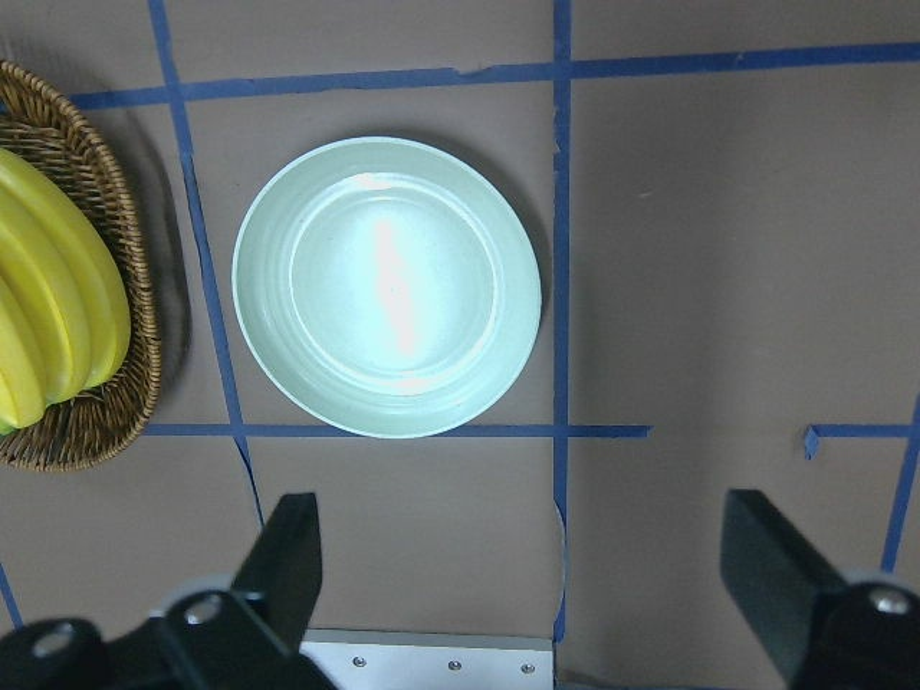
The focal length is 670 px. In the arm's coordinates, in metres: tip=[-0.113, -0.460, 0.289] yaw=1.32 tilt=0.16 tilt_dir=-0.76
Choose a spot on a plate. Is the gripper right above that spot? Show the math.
Plate: pixel (388, 279)
Spot straight below the gripper: (532, 257)
Gap right in the picture ≈ -0.094 m
Gap up in the picture ≈ -0.017 m
Picture right, in the arm's axes = (cos(yaw), sin(yaw)) = (cos(1.32), sin(1.32)) = (0.248, 0.969)
Picture up, in the arm's axes = (-sin(yaw), cos(yaw)) = (-0.969, 0.248)
Move = gap right · picture right + gap up · picture up = -0.094 · (0.248, 0.969) + (-0.017) · (-0.969, 0.248) = (-0.007, -0.095) m
Target = tip + move = (-0.113, -0.460) + (-0.007, -0.095) = (-0.120, -0.555) m
Distance to move = √((-0.007)² + (-0.095)²) = 0.095 m
Lined up (within 0.02 m)? 0.095 ≥ 0.02, so no
